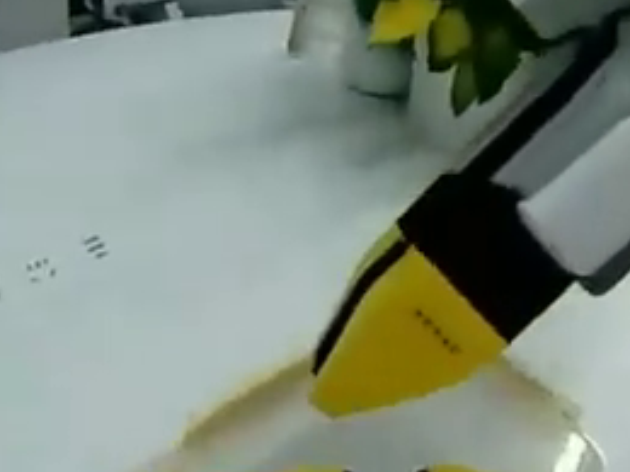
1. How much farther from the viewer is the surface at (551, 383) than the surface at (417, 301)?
About 16.1 centimeters
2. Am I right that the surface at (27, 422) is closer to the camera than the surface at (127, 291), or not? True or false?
True
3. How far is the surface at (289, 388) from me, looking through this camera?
About 25.9 centimeters
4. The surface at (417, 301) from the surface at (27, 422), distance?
About 21.8 centimeters
